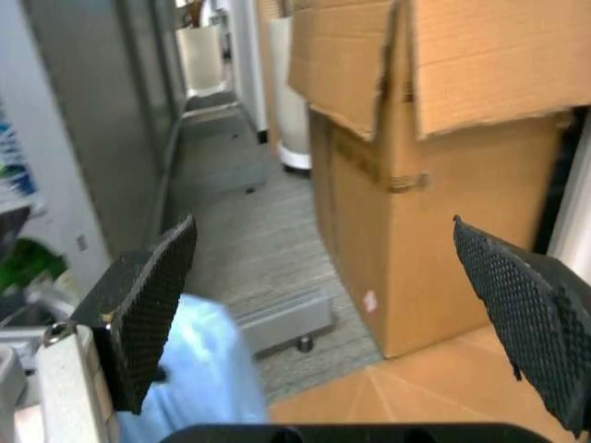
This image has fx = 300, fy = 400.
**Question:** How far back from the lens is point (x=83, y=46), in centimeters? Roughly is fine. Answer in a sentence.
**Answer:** Point (x=83, y=46) is at a depth of 53 cm.

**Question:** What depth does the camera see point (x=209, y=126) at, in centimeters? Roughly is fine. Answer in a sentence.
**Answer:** In this image, the depth of point (x=209, y=126) is roughly 182 cm.

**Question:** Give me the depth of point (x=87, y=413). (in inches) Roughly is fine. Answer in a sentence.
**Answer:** In camera coordinates, point (x=87, y=413) has a depth of 2 in.

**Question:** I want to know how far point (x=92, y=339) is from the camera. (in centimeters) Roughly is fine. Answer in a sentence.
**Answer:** From the viewpoint of this photo, point (x=92, y=339) is 7 cm away.

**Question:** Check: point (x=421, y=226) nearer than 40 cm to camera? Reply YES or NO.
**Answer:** NO

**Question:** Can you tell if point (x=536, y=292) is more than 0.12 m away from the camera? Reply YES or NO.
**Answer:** NO

